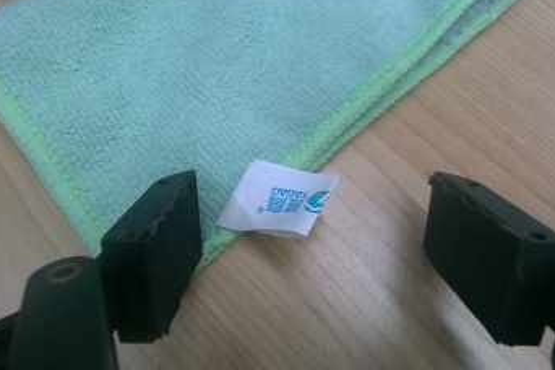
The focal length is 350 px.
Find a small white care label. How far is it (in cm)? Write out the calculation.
Pixel: (279, 195)
Endpoints: (232, 191), (322, 210)
Span in pixels = sqrt((322 - 232)^2 + (210 - 191)^2) = 92 px
True span: about 2.7 cm
Distance from the camera = focal length * true span / span in pixels = 350 * 2.7 / 92 = 10.3 cm
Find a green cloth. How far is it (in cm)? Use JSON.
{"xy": [146, 80], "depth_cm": 12.5}
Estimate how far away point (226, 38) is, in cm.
13.1
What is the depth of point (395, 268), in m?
0.102
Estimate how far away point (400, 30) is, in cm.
13.1
